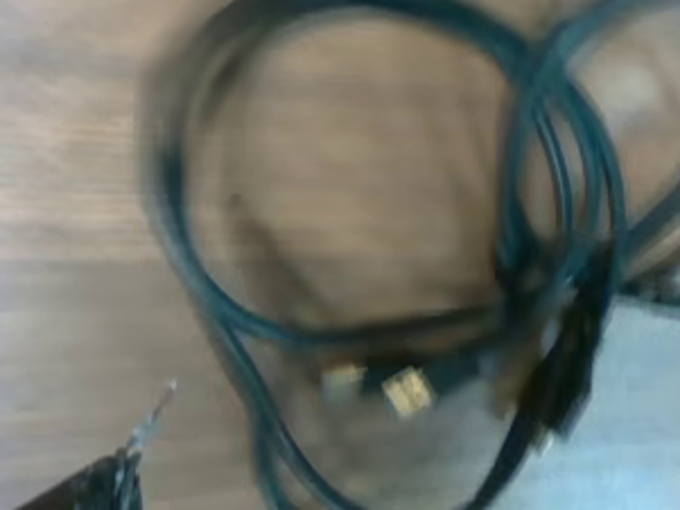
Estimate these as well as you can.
Does the spot at pixel (498, 486) or the spot at pixel (77, 344) sit farther from the camera? Answer in JSON.
=> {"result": "spot at pixel (498, 486)"}
am i right that the spot at pixel (62, 373) is further from camera than the spot at pixel (473, 274)
Answer in JSON.
=> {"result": false}
Between the spot at pixel (258, 177) and the spot at pixel (473, 274), what's the distance? [inches] Answer in JSON.
=> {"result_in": 3.4}
How far is the spot at pixel (204, 278) from where the picture was taken? [inches] Answer in JSON.
=> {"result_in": 9.2}
Guess how far the spot at pixel (258, 177) is from the lens. [inches] Answer in JSON.
=> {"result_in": 9.3}
Looking at this photo, what's the depth of the spot at pixel (346, 292)? [inches] Answer in JSON.
=> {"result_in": 9.9}
how far away is the spot at pixel (77, 344) from the spot at pixel (62, 373)
[inches] Answer in JSON.
=> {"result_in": 0.4}
what is distance between the spot at pixel (346, 292) and the spot at pixel (498, 486)
[inches] Answer in JSON.
=> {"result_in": 4.1}
